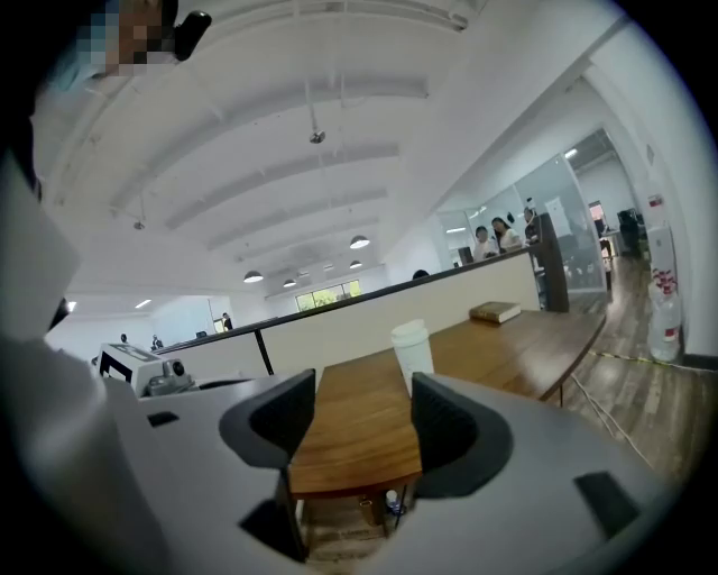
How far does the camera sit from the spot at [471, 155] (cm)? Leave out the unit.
152.6
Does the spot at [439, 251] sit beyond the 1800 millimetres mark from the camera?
yes
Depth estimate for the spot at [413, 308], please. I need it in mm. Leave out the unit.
811
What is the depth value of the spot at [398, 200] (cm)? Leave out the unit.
396.6
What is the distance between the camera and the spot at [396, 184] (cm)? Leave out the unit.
376.7
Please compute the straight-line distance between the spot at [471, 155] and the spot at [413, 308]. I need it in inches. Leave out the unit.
84.8
